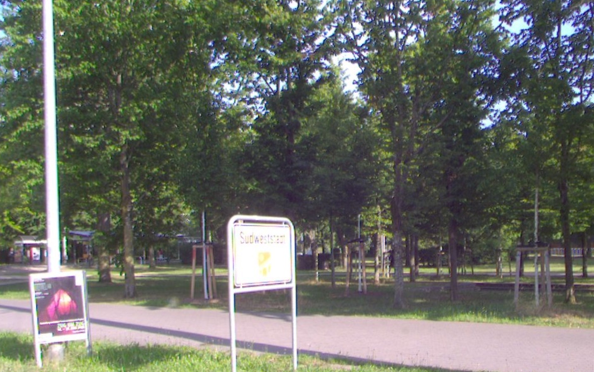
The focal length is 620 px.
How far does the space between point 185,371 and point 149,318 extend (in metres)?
5.62

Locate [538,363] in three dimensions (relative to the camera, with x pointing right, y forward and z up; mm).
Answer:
(2818, 6760, -1970)

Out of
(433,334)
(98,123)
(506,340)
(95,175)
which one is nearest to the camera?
(506,340)

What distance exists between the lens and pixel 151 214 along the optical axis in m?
21.1

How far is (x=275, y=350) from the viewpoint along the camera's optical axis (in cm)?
842

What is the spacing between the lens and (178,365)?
744 cm

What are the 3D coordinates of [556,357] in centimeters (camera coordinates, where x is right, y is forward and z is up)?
(316, 703, -198)

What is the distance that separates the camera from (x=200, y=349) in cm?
800

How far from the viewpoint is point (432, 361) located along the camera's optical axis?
23.6 feet

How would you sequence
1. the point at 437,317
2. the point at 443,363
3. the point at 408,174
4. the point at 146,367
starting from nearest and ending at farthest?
the point at 443,363
the point at 146,367
the point at 437,317
the point at 408,174

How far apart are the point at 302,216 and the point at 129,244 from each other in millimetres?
6101

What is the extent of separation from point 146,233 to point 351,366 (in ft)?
44.3

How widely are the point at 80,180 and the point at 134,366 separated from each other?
448 inches

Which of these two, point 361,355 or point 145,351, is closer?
point 361,355

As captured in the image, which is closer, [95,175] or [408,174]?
[408,174]

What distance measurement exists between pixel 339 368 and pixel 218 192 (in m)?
10.5

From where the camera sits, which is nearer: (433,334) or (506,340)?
(506,340)

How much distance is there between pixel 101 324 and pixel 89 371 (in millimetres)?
4821

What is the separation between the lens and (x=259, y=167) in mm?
14221

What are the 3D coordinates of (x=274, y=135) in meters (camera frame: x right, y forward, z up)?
(-0.49, 15.10, 1.14)

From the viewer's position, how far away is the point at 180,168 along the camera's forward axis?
779 inches

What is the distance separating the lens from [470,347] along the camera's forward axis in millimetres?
7992

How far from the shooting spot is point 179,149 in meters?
19.3
